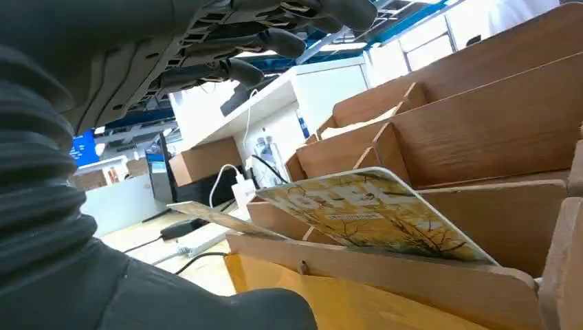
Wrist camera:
### From the camera, how far is the point at x=326, y=226?
10.7 centimeters

### How far into the scene is the point at x=507, y=257, counting from the camera?
10.5 centimeters

### What is the distance between the camera and the point at x=235, y=233?
21.1 centimeters

### Length of the straight line joining the point at x=507, y=257 and the point at x=544, y=246?
1.3 centimeters

### If I drew a straight line from the point at x=235, y=233 to the point at x=366, y=248, how long would it be?
12.2 centimeters

